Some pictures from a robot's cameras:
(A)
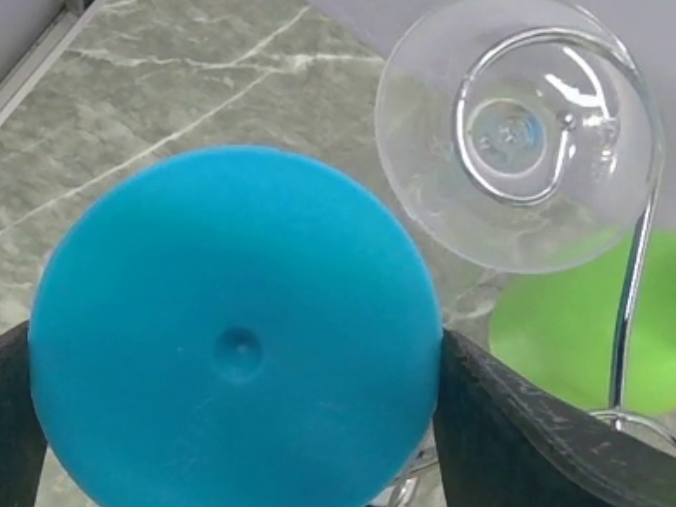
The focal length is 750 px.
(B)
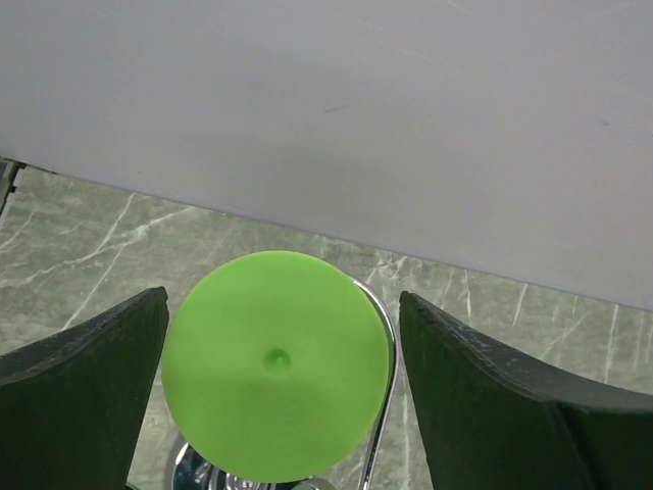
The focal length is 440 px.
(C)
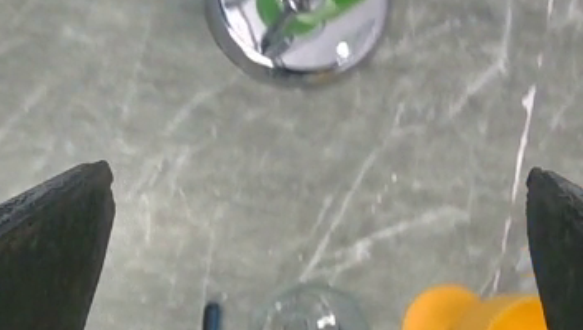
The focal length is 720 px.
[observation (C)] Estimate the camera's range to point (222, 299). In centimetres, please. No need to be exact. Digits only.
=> 54
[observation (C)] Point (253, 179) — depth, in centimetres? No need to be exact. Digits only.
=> 55
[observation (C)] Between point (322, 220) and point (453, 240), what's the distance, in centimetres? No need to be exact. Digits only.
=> 11
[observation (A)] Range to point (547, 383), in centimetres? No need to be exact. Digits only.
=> 32
